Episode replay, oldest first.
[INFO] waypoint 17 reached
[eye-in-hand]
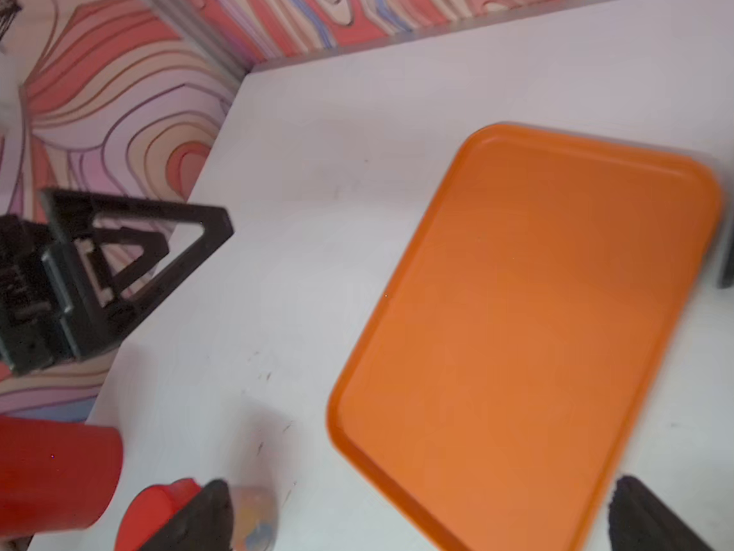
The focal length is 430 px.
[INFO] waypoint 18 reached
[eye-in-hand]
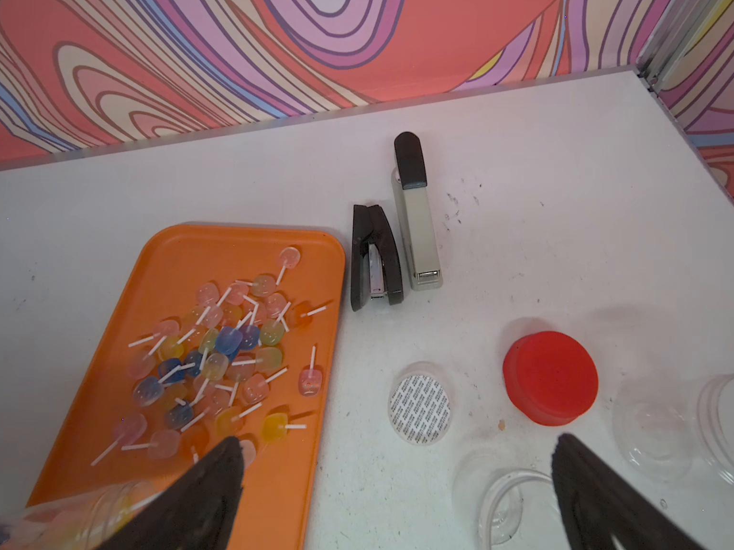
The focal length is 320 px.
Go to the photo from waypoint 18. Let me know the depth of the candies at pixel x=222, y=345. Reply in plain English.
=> Close to 29.5 cm.
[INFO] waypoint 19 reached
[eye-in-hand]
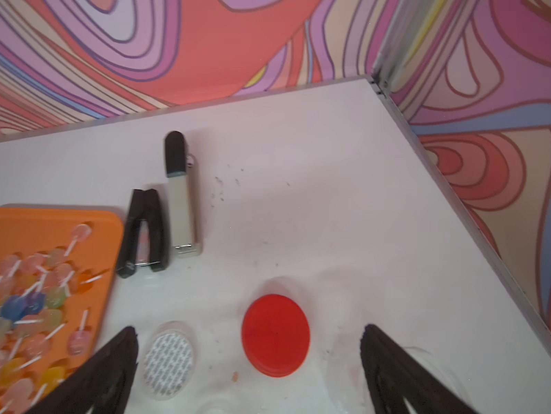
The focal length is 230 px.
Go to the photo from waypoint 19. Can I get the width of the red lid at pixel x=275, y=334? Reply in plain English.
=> Around 6.6 cm across.
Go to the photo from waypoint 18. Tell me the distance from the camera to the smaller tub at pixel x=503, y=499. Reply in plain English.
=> Its depth is about 25.2 cm.
